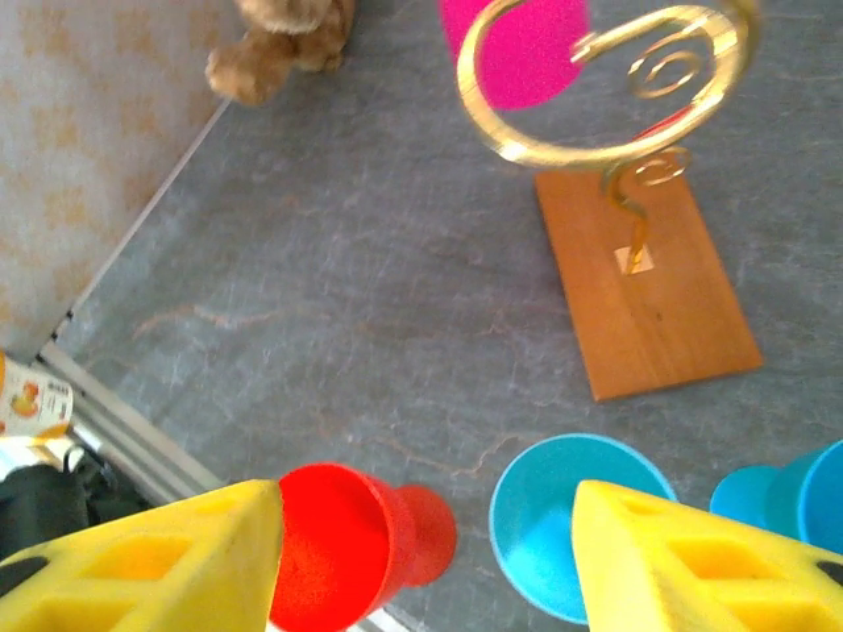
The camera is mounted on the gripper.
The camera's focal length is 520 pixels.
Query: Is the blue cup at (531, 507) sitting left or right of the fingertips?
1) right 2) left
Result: 1
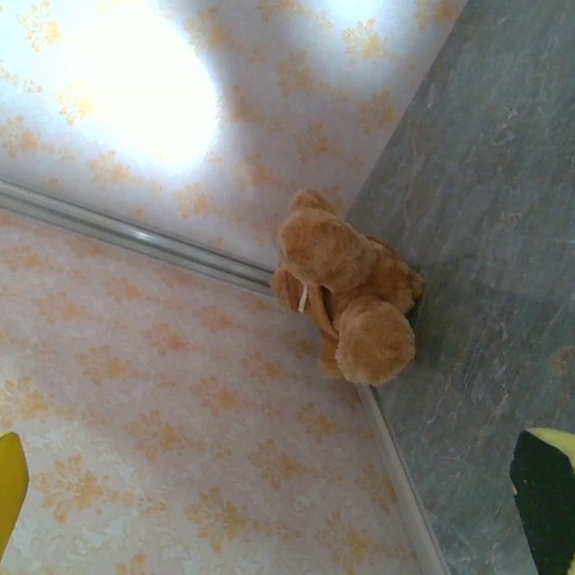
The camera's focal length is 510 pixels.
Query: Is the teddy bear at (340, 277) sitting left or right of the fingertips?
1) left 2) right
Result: 2
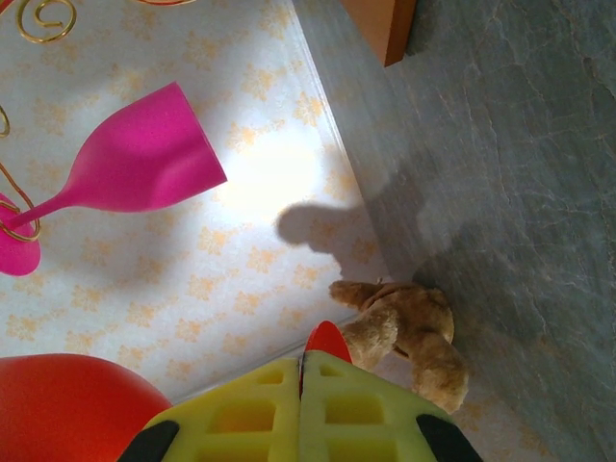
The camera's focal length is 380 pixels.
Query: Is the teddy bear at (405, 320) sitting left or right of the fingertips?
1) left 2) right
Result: 2
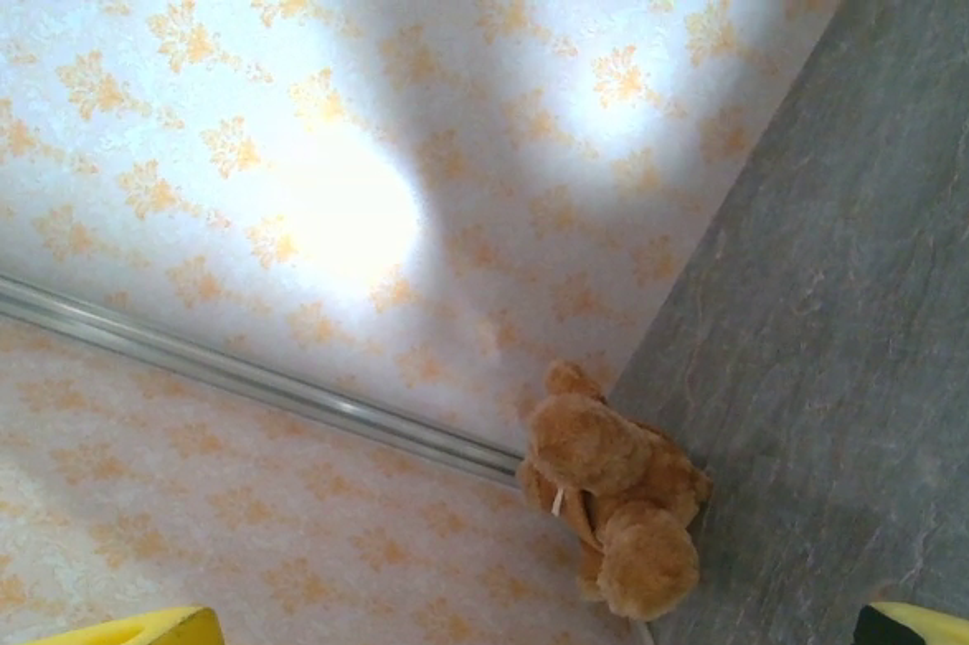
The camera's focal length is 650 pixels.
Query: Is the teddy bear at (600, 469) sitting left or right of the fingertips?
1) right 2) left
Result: 1
